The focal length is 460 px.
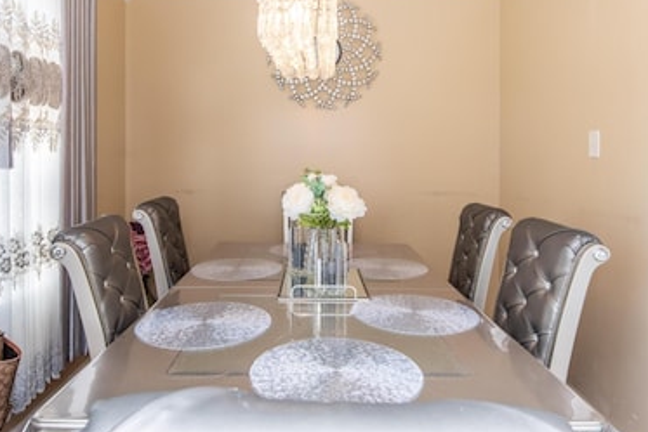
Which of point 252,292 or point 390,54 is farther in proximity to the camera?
point 390,54

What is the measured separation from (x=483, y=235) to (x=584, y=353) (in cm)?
80

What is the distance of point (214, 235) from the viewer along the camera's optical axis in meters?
3.32

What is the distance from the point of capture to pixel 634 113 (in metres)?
1.83

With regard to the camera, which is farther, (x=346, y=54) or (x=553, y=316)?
(x=346, y=54)

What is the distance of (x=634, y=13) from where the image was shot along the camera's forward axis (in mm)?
1784

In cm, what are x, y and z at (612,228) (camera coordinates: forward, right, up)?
(203, 123, -4)

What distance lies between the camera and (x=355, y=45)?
310 centimetres

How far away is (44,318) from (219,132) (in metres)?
1.59

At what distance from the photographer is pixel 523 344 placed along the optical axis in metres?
1.49

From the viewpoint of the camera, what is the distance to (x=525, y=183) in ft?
9.37

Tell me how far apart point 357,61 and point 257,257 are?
1.67 m

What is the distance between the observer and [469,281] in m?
2.05

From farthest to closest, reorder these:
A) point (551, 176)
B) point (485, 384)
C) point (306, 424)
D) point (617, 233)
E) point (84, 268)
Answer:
point (551, 176) → point (617, 233) → point (84, 268) → point (485, 384) → point (306, 424)

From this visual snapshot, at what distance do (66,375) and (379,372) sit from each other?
2116mm

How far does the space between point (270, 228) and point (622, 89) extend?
7.29ft

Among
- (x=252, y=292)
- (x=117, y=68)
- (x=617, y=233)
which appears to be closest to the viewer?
(x=252, y=292)

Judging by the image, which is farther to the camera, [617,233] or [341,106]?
[341,106]

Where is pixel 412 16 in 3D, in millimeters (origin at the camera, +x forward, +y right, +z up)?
(3100, 620, 1411)

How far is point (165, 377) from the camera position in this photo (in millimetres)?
1036

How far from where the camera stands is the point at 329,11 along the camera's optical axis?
172cm

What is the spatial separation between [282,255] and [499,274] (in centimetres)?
177

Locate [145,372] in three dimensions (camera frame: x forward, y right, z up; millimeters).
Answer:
(1058, -398, -338)
